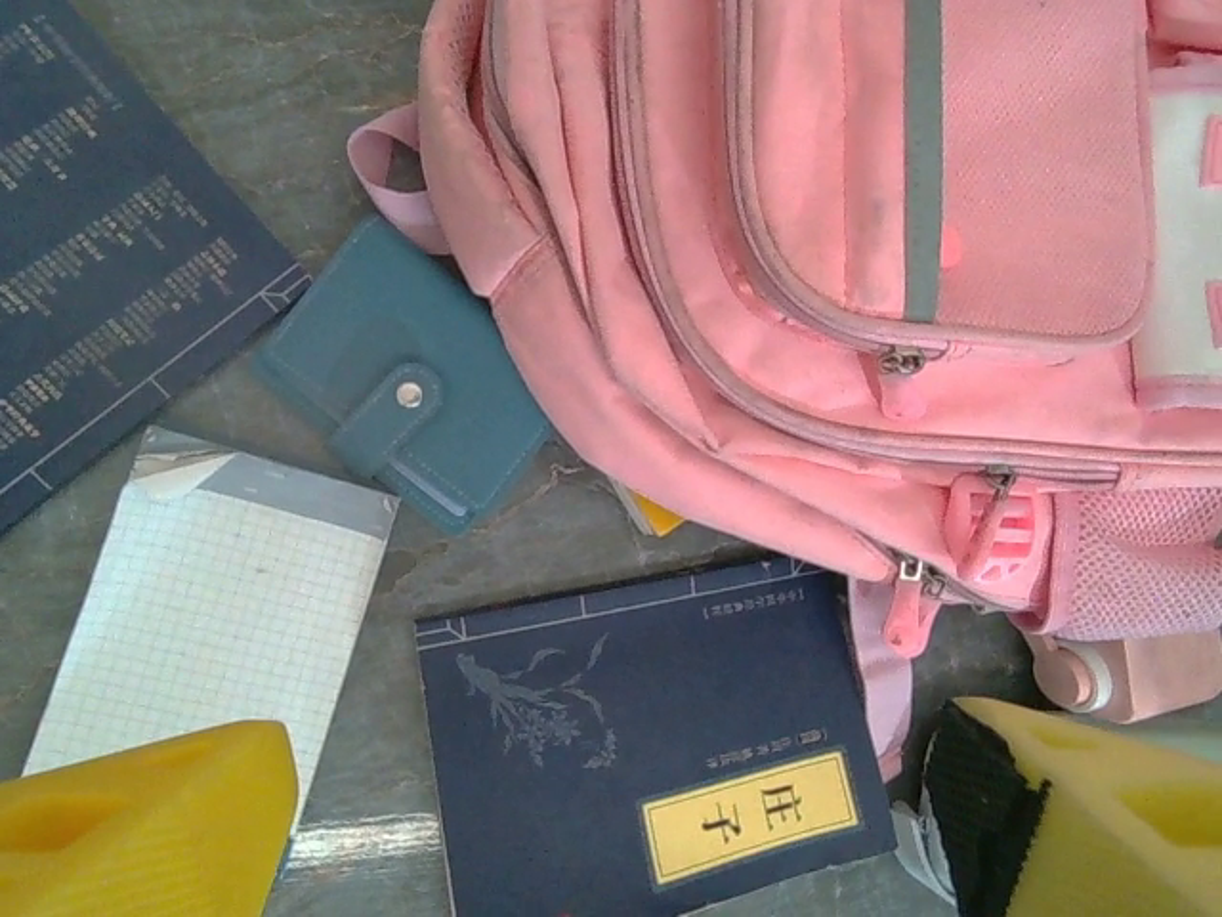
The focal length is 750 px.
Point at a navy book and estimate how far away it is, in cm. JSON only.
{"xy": [652, 757], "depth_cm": 30.5}
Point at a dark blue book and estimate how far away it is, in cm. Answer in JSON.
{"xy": [94, 268], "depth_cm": 26.2}
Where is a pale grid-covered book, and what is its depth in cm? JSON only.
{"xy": [210, 604], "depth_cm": 26.4}
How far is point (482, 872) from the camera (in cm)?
27.7
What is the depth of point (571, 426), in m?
0.261
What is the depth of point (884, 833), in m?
0.318
